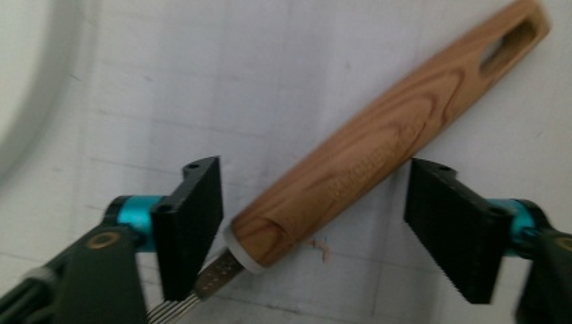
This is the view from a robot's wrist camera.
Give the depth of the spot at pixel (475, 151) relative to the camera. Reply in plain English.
Approximately 11 centimetres.
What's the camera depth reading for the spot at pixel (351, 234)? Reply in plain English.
It's about 11 centimetres away.
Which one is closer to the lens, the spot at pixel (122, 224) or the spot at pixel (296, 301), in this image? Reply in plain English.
Closer: the spot at pixel (122, 224)
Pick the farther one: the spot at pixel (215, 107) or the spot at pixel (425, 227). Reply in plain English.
The spot at pixel (215, 107) is further away.
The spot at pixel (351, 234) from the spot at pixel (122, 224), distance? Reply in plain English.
It's about 8 centimetres.
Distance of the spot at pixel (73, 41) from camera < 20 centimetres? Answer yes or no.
Yes.
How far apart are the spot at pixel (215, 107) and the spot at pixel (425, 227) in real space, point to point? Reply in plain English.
Best guess: 9 centimetres.
